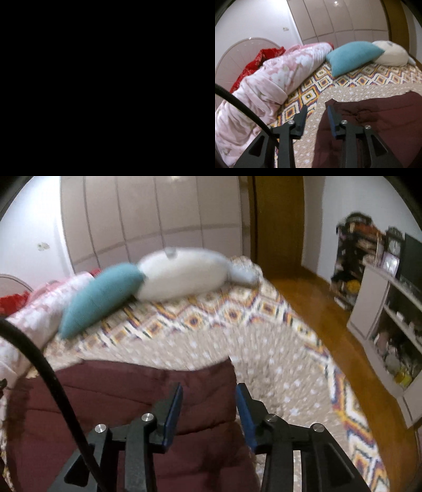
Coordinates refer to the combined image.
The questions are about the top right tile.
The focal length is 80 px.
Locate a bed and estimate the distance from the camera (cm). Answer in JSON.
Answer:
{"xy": [313, 87], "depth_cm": 49.8}

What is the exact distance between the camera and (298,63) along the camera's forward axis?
495 mm

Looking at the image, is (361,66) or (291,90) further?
(361,66)

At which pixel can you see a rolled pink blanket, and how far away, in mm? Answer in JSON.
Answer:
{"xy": [269, 84], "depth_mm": 350}

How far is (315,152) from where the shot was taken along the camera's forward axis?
0.395 feet

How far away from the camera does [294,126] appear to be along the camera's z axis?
0.250 ft

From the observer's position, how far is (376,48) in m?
0.382

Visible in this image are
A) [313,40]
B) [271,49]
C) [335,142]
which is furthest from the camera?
[313,40]

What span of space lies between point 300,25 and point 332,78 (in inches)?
71.05

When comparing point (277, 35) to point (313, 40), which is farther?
point (313, 40)

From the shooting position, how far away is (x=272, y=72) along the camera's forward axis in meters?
0.389

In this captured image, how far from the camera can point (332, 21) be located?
1223 mm

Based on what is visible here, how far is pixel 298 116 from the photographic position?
0.089 m

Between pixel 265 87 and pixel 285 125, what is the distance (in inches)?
13.72

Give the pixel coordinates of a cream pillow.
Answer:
(391, 54)

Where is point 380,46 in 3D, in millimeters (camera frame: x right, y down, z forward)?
(458, -296, 393)

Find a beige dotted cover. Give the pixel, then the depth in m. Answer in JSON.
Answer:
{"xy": [305, 141], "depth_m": 0.236}

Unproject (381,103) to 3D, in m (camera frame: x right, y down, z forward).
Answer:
(0.163, 0.045, 0.152)

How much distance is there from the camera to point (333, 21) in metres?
1.227

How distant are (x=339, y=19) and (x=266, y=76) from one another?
1.689m

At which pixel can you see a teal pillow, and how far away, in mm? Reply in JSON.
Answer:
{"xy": [352, 57], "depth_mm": 436}

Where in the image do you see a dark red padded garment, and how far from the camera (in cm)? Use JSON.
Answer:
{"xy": [376, 123], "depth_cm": 12.9}

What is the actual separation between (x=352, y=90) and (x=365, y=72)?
0.199 metres
